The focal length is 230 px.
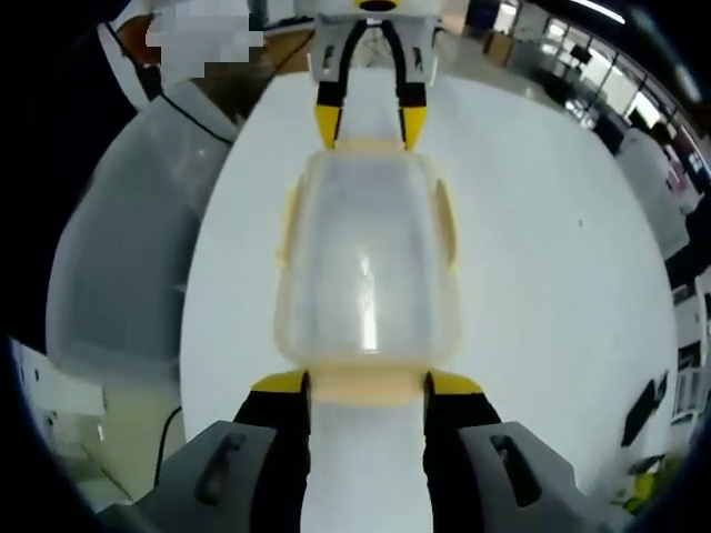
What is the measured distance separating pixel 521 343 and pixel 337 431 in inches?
8.01

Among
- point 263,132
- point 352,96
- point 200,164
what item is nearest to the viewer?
point 200,164

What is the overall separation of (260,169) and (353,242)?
193 mm

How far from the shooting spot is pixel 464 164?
29.4 centimetres

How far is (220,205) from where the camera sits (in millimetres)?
264

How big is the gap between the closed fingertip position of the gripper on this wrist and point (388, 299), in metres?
0.07

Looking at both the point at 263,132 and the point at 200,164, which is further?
the point at 263,132

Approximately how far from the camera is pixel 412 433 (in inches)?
6.74

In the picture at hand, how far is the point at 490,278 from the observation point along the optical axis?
0.23m

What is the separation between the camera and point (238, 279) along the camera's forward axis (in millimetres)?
226

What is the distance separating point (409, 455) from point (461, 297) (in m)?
0.16

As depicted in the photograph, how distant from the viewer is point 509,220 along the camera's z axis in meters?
0.26

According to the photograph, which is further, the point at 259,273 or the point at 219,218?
the point at 219,218

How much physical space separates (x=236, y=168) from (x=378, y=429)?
0.38m

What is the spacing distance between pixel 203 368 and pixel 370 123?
0.40 meters

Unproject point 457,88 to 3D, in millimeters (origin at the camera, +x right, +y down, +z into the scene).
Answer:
(225, -435, 412)

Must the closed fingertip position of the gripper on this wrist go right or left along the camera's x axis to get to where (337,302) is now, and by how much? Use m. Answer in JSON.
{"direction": "left", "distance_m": 0.033}

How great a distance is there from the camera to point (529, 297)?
220mm

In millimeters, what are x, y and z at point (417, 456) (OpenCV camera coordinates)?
(49, 173, 161)

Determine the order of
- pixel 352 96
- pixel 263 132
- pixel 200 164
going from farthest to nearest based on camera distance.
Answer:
1. pixel 352 96
2. pixel 263 132
3. pixel 200 164

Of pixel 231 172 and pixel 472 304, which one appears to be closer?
pixel 472 304

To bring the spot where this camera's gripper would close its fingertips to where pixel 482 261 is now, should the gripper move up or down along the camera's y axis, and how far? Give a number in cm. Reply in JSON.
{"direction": "up", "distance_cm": 6.3}

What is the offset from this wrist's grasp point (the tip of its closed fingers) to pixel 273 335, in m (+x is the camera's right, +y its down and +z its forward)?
(-0.094, 0.007, 0.072)

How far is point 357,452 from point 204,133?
47.6 cm

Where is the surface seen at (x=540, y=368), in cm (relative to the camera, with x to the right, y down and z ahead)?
(19.4, 11.0, 18.8)

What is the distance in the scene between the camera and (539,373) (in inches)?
7.32

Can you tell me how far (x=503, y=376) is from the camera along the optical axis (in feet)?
0.62
